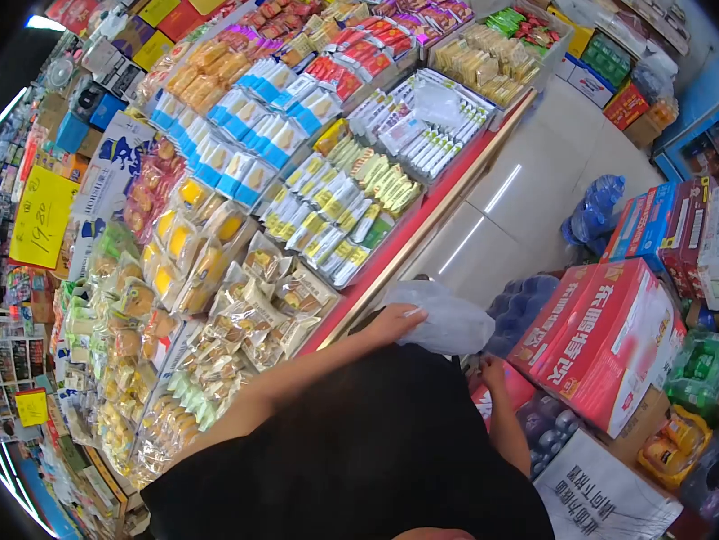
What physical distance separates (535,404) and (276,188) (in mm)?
897

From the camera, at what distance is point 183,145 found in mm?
517

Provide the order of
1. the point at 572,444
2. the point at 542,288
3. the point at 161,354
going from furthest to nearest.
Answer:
1. the point at 542,288
2. the point at 161,354
3. the point at 572,444

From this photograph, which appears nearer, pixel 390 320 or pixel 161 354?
pixel 390 320

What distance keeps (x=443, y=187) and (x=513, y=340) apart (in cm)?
62.3

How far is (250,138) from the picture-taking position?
0.511 m

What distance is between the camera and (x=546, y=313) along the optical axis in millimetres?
731

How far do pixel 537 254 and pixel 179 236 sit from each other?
1.597m

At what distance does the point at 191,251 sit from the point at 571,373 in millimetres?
904

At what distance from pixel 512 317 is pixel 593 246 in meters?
0.830

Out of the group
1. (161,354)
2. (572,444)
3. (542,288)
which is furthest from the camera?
(542,288)

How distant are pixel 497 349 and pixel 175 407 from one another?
1.127 meters

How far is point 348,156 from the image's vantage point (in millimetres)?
596

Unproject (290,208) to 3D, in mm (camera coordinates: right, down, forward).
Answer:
(-149, -132, 575)

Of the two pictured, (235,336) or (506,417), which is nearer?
(506,417)

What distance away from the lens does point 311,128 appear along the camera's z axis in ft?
1.693

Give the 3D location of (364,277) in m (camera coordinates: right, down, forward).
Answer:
(0.011, 0.018, 0.694)

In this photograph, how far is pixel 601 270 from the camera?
1.853ft

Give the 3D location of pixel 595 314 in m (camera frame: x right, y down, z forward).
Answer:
(0.588, 0.107, 0.495)

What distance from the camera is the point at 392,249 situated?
702 millimetres

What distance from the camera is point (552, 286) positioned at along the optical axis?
2.657 ft

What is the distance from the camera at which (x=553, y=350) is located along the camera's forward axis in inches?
22.82

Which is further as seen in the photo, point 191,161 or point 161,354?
point 161,354
